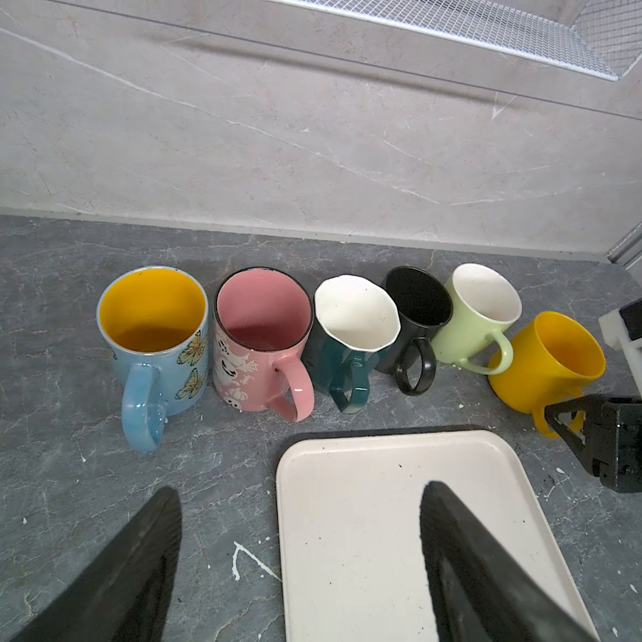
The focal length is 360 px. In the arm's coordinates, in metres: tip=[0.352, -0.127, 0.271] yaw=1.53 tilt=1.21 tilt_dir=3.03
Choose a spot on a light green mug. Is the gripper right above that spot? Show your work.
Light green mug: at (477, 316)
Spot straight below the gripper: (233, 607)
Offset right in the picture ≈ 0.224 m
Offset up in the picture ≈ 0.223 m
Picture right, in the arm's axes = (cos(yaw), sin(yaw)) = (cos(1.53), sin(1.53)) = (0.041, 0.999)
Picture up, in the arm's axes = (-sin(yaw), cos(yaw)) = (-0.999, 0.041)
Move = offset right · picture right + offset up · picture up = 0.224 · (0.041, 0.999) + 0.223 · (-0.999, 0.041) = (-0.214, 0.233) m
Goal = tip + move = (0.352, -0.127) + (-0.214, 0.233) = (0.138, 0.106) m
Distance to move = √((-0.214)² + 0.233²) = 0.316 m
Lined up (within 0.02 m)? 0.316 ≥ 0.02, so no
